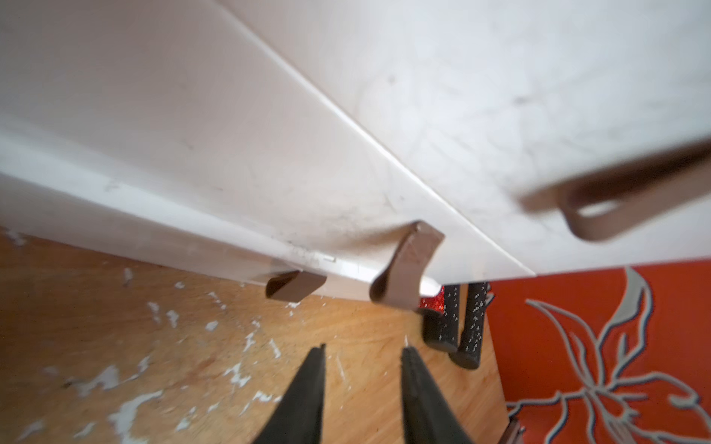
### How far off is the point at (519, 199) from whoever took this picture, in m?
0.066m

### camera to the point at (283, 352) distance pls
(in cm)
18.8cm

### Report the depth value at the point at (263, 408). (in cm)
17.0cm

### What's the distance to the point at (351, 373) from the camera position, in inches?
9.1in

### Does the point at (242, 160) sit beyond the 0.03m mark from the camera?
yes

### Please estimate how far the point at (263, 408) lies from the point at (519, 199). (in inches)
7.5in

